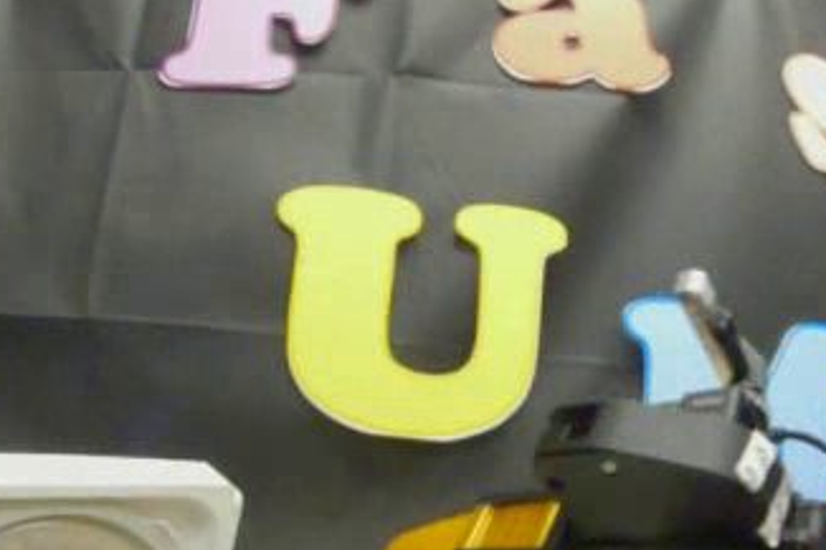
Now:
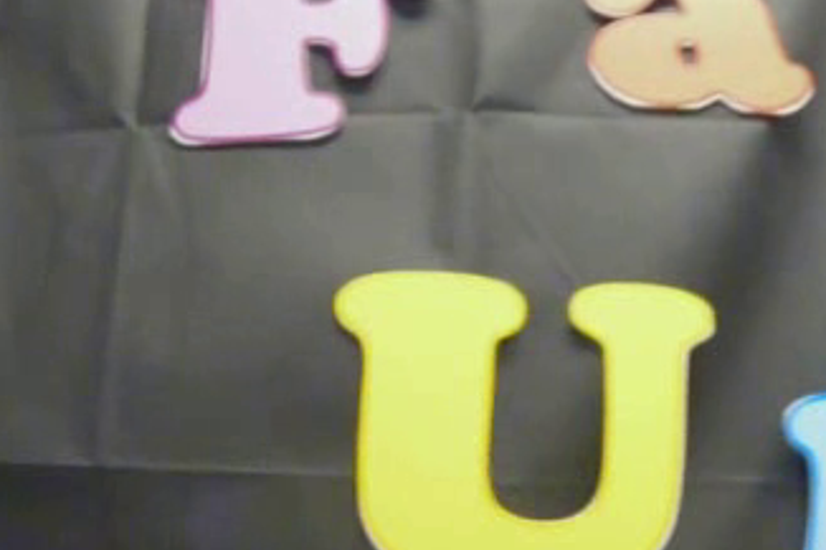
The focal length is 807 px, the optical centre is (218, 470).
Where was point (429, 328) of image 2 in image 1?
[347, 228]
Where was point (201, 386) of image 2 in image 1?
[169, 265]
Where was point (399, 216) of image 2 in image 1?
[332, 148]
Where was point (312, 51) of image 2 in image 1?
[276, 23]
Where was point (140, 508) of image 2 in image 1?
[115, 355]
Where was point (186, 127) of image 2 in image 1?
[171, 73]
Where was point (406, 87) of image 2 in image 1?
[346, 54]
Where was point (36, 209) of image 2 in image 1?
[46, 126]
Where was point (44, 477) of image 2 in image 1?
[39, 330]
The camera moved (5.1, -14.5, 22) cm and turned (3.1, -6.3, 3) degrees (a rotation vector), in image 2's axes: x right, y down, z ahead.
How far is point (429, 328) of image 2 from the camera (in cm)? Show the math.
In image 1: (347, 228)
Lens distortion: too large to triangulate
Depth ≈ 72.3 cm
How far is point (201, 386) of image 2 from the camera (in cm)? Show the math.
In image 1: (169, 265)
Lens distortion: too large to triangulate
Depth ≈ 77.5 cm
